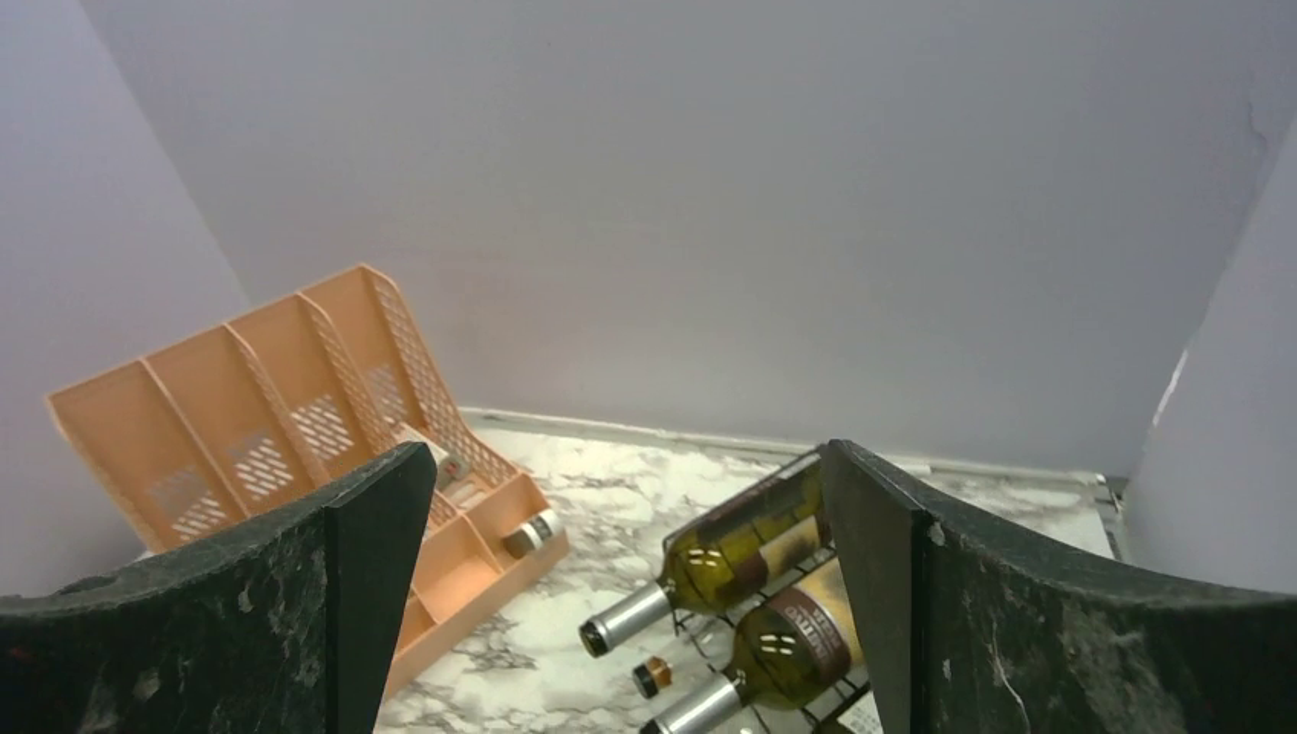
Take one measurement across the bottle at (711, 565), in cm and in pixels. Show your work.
Real span ≈ 7.0 cm
Edge pixels: (687, 526), (734, 603)
Span in pixels = √((734 − 687)² + (603 − 526)²) = 90 px
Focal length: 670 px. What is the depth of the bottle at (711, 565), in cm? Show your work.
Distance = focal length × real span ÷ span in pixels = 670 × 7.0 ÷ 90 = 52.1 cm
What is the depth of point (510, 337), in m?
0.892
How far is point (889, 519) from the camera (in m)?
0.109
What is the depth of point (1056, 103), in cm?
56.8
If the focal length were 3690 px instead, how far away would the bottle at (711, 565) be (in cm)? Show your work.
Distance = focal length × real span ÷ span in pixels = 3690 × 7.0 ÷ 90 = 287.0 cm
